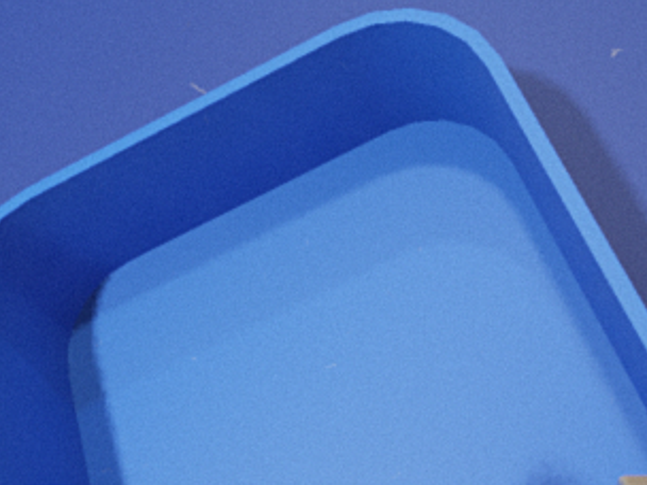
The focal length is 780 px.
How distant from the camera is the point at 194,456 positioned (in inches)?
13.64

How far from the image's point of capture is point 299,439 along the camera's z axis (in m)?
0.33

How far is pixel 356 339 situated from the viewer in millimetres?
342

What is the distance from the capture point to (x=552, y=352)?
310 mm

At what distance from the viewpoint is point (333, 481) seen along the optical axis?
0.32m

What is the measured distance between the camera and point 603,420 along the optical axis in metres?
0.29

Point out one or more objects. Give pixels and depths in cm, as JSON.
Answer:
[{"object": "bin", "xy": [301, 388], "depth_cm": 34.2}]
